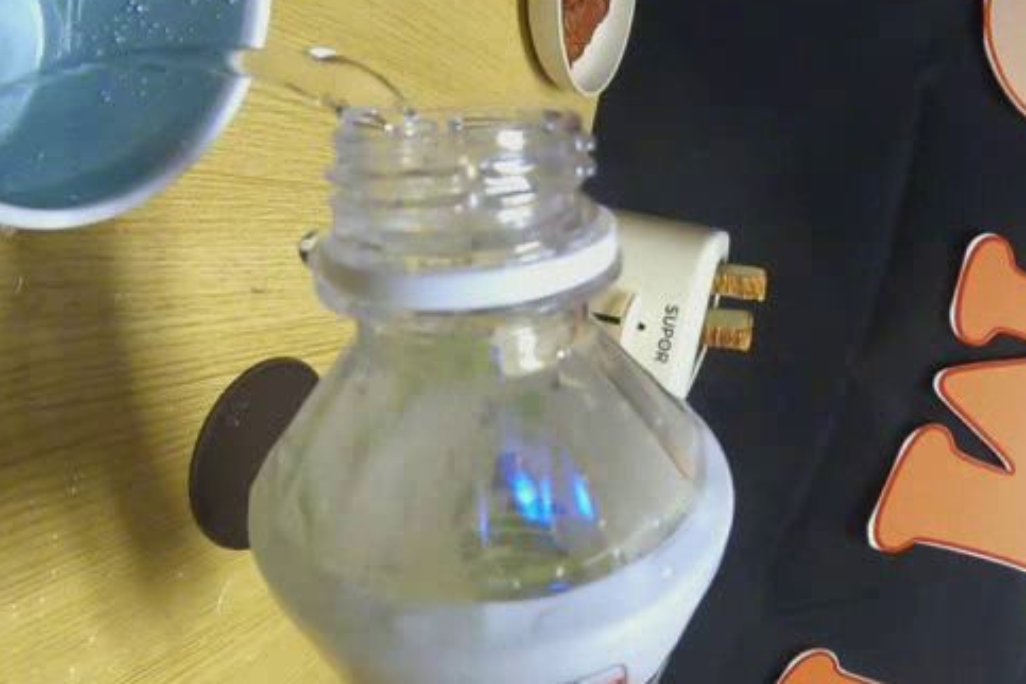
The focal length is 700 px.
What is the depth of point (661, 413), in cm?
8.3
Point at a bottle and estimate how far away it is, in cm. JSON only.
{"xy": [491, 493], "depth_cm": 7.4}
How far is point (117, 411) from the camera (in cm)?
24.1
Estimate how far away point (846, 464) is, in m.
0.61
